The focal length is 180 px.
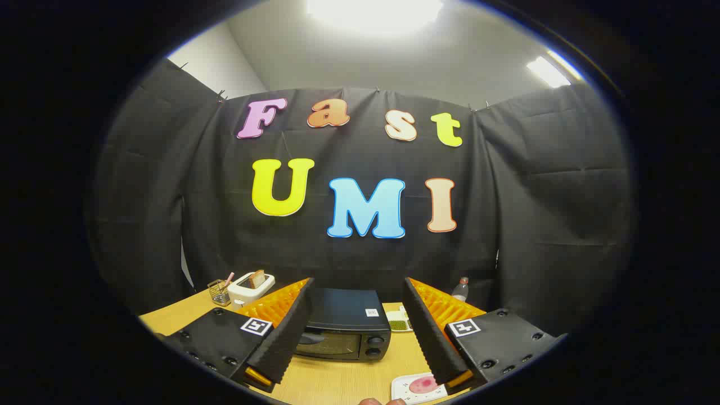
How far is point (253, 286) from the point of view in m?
0.438

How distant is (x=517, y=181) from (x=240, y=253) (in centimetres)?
146.6

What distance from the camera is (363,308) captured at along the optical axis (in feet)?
1.259

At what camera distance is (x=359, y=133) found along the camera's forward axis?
2.818 feet

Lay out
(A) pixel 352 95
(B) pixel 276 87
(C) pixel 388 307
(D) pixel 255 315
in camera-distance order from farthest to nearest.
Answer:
(B) pixel 276 87 > (A) pixel 352 95 > (C) pixel 388 307 > (D) pixel 255 315

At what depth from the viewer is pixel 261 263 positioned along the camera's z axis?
688 millimetres

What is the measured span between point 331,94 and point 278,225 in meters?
0.900

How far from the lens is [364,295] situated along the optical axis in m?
0.464

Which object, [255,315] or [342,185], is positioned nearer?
[255,315]

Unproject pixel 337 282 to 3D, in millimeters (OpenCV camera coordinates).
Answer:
(-121, 390, 729)

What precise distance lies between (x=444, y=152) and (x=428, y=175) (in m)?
0.211

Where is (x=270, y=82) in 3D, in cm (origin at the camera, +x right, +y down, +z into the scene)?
(-94.0, -140.3, 118.1)

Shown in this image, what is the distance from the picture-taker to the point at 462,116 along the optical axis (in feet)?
3.233

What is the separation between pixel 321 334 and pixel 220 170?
3.154ft

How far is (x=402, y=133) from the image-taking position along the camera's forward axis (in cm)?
89.5

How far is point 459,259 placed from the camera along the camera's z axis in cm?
80.8

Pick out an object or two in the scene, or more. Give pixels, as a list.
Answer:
- white tray [400, 390]
- wire mesh cup [219, 292]
- clear bottle [460, 288]
